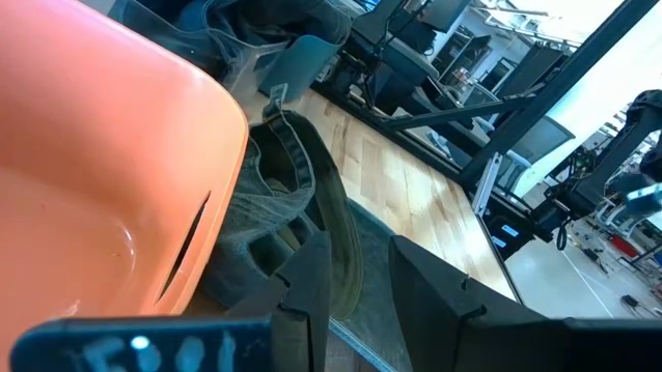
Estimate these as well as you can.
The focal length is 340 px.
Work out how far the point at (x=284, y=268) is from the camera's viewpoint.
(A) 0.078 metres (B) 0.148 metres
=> (A) 0.078 metres
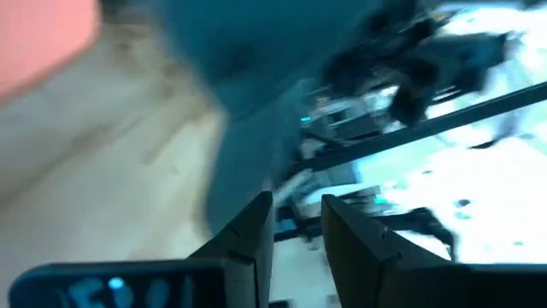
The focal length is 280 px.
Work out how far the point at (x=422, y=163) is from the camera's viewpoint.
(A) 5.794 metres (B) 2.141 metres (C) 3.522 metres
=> (C) 3.522 metres
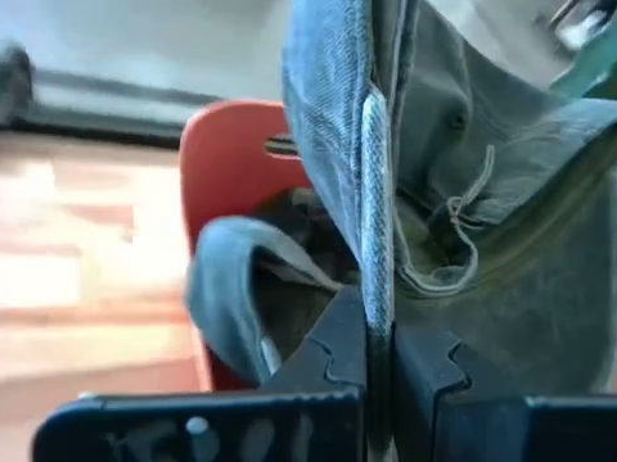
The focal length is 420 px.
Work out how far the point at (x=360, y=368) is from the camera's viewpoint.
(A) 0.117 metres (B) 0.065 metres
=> (B) 0.065 metres
